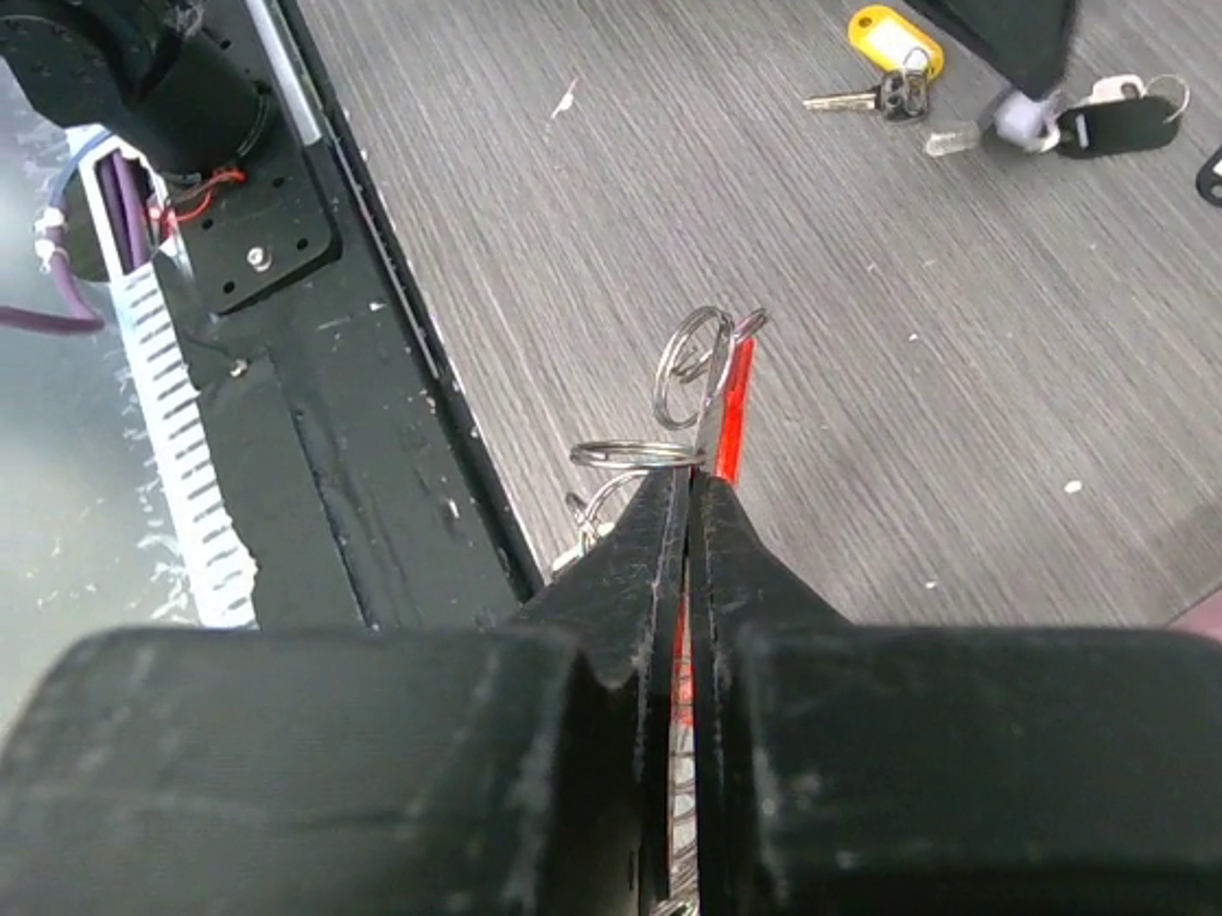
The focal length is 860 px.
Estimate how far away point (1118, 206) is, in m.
0.33
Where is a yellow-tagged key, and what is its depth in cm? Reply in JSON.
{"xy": [890, 42], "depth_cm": 37.1}
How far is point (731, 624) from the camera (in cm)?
8.2
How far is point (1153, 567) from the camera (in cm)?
29.2
